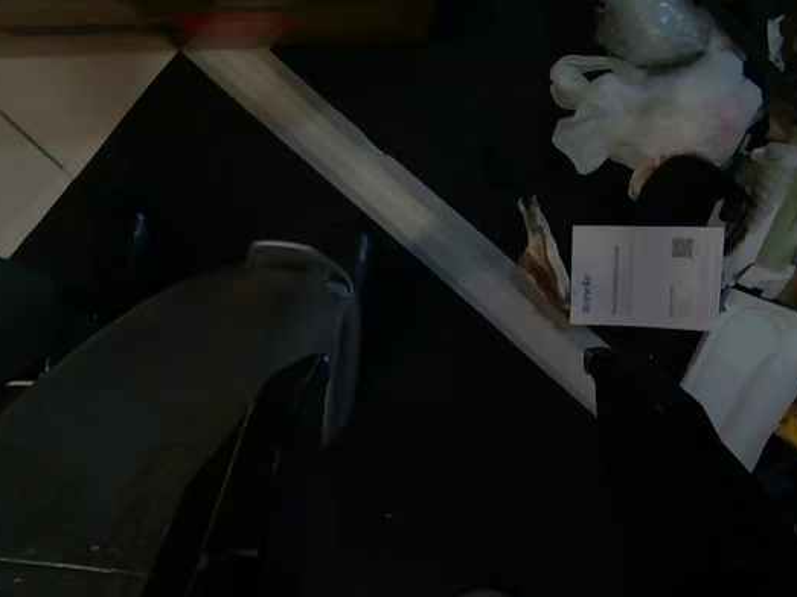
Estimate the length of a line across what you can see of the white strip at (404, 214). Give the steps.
Actual size ≈ 6.0 cm
Opposite edges: (389, 233), (427, 189)
Size in the image = √((427 - 389)² + (233 - 189)²) = 58 px
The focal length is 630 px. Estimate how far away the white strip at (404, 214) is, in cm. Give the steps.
Depth = focal length × actual size / size in the image = 630 × 6.0 / 58 = 65.2 cm
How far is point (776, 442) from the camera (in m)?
0.677
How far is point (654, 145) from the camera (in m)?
0.576
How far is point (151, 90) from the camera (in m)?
0.637
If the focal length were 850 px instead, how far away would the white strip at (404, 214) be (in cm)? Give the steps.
Depth = focal length × actual size / size in the image = 850 × 6.0 / 58 = 87.9 cm
